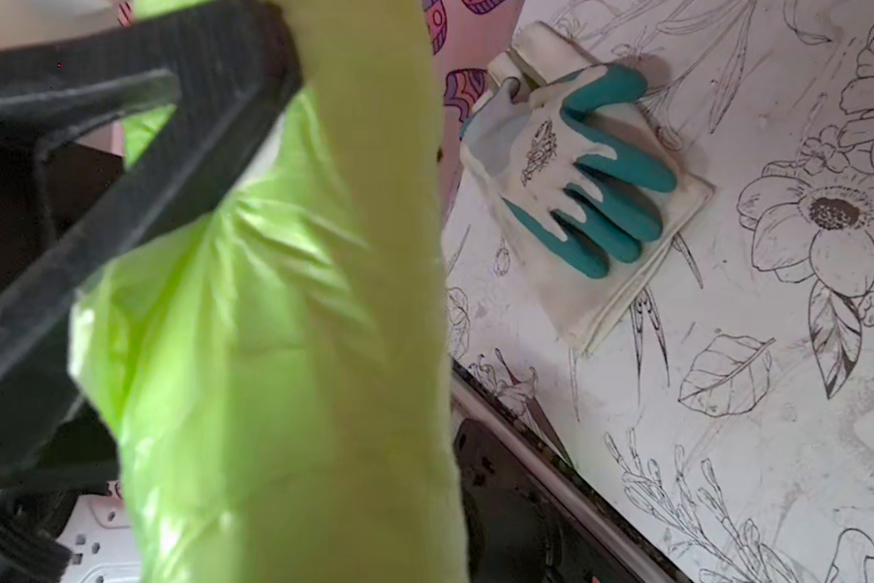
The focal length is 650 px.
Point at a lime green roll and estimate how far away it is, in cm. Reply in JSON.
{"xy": [300, 560], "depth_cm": 7.5}
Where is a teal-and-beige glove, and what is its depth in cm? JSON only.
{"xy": [546, 159], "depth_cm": 46.5}
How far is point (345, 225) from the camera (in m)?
0.085
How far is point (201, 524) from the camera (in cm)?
7.6
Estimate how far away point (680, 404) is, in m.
0.361
